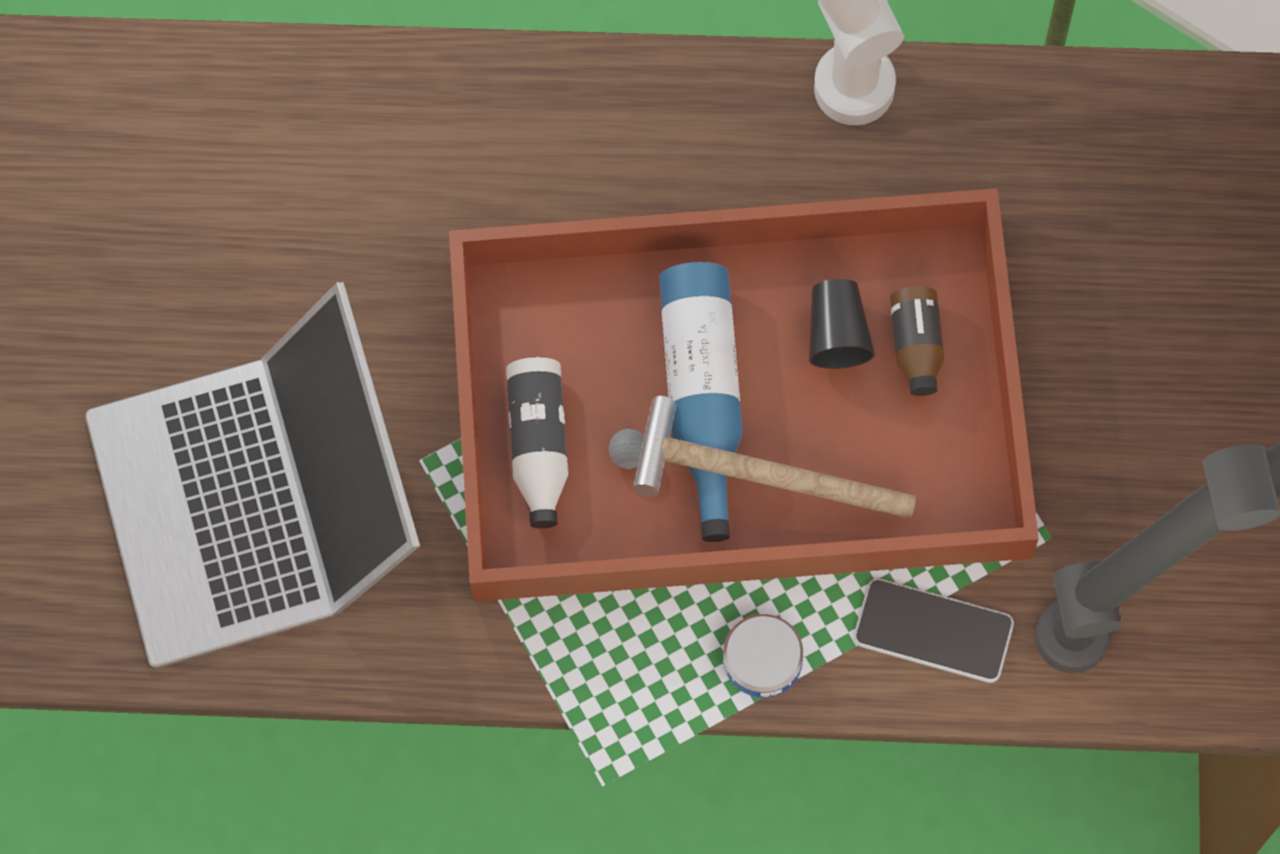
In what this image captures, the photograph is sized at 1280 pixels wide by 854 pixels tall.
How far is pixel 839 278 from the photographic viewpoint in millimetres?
3562

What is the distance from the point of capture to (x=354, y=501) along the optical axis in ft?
11.136

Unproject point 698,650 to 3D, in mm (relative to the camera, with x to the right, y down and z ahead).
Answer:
(62, 238, 3434)

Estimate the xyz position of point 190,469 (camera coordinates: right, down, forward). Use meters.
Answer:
(-0.488, 0.046, 3.498)

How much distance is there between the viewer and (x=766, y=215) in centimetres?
351.0

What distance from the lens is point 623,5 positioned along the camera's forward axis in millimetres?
4601

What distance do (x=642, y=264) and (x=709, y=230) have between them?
0.091 m

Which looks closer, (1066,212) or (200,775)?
(1066,212)

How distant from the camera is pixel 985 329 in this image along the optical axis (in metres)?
3.539

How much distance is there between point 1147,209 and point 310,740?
1.382 meters

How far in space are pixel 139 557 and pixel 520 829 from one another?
93.3cm

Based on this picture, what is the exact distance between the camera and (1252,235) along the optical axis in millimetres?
3570

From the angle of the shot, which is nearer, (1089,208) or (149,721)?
(1089,208)

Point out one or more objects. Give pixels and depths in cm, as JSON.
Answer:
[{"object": "phone", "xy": [933, 630], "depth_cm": 342.7}, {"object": "bottle", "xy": [537, 435], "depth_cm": 345.0}]

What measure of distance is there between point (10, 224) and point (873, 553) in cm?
104.0

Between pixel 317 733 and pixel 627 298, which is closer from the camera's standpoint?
pixel 627 298

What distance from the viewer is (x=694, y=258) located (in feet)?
11.724

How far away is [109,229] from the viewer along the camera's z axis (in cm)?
360.4
